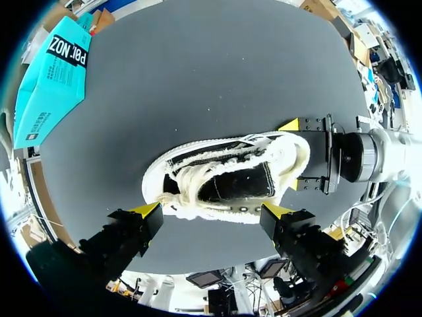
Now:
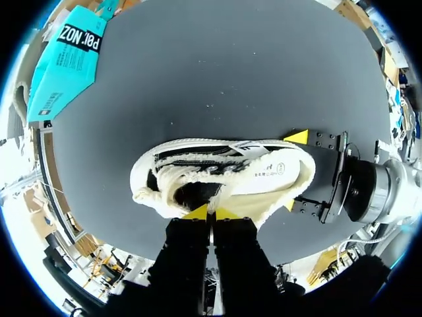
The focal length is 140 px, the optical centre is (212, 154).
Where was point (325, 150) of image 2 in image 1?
[314, 133]
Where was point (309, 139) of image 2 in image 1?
[300, 125]
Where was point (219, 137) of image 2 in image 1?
[224, 135]
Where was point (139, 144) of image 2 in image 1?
[145, 156]
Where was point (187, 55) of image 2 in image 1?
[181, 65]
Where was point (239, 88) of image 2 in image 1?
[233, 90]
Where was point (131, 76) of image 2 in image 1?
[127, 90]
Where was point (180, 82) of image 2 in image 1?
[179, 91]
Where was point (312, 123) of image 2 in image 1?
[298, 112]
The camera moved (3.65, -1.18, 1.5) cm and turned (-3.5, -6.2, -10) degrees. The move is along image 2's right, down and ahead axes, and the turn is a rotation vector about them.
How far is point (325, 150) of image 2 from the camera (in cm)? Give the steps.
In image 1: (314, 133)
Lens distortion: too large to triangulate
Estimated depth: about 18.3 cm
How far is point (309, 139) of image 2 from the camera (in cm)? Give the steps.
In image 1: (300, 125)
Lens distortion: too large to triangulate
Estimated depth: about 15.3 cm
